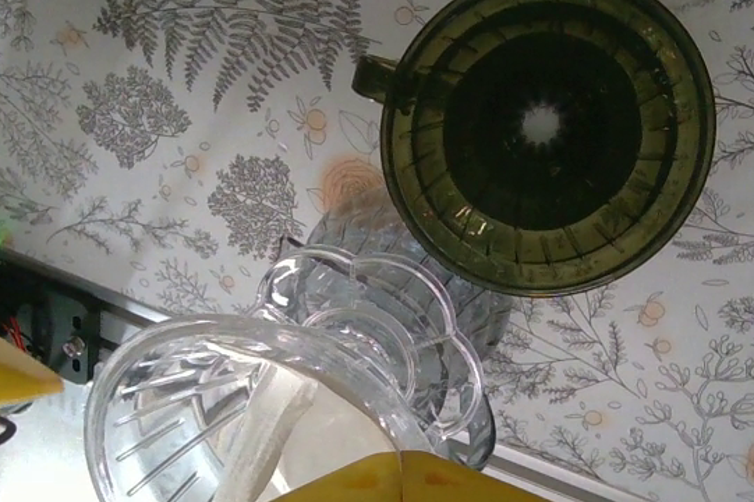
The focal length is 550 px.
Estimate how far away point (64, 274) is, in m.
0.364
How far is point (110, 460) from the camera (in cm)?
15.6
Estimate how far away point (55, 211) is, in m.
0.348
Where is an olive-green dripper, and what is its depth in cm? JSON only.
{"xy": [548, 113], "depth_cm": 25.0}
